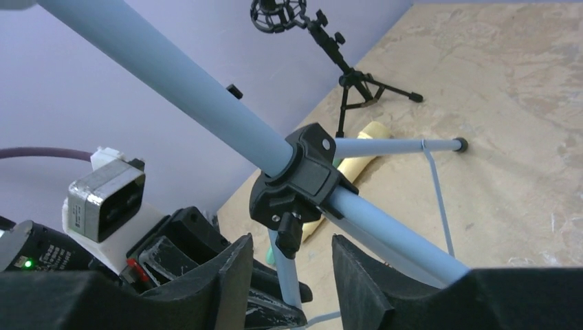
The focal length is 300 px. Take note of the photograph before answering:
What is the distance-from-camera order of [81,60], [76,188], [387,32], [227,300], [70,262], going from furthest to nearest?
[387,32]
[81,60]
[70,262]
[76,188]
[227,300]

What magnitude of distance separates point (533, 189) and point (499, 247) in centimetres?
7.4

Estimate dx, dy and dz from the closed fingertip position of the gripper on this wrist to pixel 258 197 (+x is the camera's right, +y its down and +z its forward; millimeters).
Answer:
(-17, -21, 6)

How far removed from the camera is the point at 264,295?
21.7 cm

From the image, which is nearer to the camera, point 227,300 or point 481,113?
point 227,300

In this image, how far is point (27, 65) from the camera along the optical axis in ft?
1.814

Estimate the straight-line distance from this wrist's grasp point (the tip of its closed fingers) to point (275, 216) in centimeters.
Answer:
1.7

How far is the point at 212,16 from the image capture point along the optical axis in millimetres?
607

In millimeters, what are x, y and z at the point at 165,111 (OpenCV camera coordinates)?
(-293, -127, 661)

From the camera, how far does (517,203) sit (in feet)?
1.046

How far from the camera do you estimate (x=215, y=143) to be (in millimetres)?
727

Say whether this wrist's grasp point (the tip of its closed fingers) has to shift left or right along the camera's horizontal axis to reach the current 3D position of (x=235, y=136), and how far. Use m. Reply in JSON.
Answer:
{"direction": "left", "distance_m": 0.024}

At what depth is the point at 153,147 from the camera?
0.689 meters

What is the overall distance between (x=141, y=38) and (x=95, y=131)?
2.148 ft

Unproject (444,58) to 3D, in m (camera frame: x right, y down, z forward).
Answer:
(0.261, -0.195, 0.522)

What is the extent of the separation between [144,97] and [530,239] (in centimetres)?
69.4

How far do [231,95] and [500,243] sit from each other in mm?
321

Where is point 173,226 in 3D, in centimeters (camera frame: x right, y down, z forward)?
(-9.6, 4.5, 23.1)

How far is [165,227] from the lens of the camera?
227 mm

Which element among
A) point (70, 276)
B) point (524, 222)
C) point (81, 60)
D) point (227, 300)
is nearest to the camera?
point (70, 276)

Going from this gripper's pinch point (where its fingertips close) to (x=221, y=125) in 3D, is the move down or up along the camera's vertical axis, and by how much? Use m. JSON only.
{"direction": "up", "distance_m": 0.054}

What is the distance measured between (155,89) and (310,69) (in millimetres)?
638

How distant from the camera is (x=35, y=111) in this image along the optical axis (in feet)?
1.929

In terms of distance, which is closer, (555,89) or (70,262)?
(70,262)

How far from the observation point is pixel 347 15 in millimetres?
683

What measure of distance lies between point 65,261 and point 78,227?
65 mm

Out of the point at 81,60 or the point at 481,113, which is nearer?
the point at 481,113
